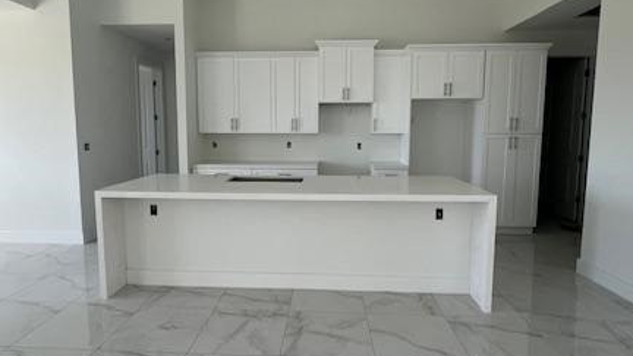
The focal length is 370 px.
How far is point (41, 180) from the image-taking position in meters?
3.98

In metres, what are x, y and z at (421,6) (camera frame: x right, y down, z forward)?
(1.39, -2.29, 4.85)

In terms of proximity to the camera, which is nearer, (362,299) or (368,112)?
(362,299)

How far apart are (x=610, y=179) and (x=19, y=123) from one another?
571 centimetres

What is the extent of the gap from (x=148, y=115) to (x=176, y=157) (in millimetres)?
816

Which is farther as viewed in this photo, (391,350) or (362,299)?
(362,299)

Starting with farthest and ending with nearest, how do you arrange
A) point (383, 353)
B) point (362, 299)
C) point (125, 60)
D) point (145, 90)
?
1. point (145, 90)
2. point (125, 60)
3. point (362, 299)
4. point (383, 353)

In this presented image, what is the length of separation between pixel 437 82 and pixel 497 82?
688 mm

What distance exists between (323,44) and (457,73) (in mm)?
1670

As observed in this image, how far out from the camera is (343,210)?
2.90 meters

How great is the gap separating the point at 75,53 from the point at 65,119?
28.3 inches

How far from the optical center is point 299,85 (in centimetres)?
467

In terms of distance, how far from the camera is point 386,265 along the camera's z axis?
9.75ft

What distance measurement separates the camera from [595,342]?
94.0 inches

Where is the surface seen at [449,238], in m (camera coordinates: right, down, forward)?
(1.03, 0.46, 2.93)

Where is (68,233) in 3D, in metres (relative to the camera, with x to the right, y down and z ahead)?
(-2.79, 0.62, 4.06)

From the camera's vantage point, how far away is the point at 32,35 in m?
3.73

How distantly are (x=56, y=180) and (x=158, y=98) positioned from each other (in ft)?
7.77

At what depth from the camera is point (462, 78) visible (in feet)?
14.6

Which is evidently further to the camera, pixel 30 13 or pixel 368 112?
pixel 368 112

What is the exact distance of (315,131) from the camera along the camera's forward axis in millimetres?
4772

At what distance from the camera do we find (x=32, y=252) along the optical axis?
3.78 m

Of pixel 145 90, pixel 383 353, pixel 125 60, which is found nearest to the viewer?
pixel 383 353
